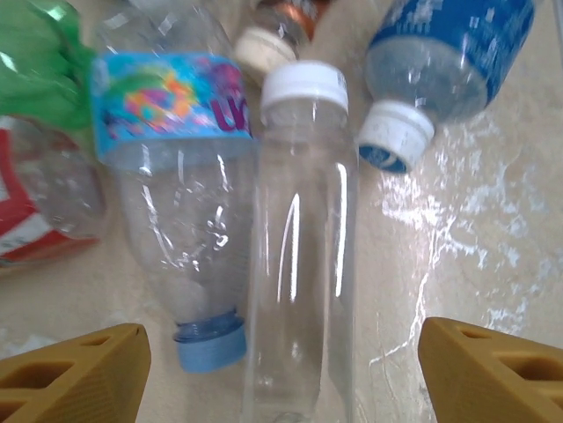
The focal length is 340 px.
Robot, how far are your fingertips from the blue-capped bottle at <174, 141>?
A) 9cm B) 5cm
A) 9cm
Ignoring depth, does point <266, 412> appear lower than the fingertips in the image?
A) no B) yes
B) yes
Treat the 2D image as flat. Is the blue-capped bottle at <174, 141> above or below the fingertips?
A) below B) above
B) above
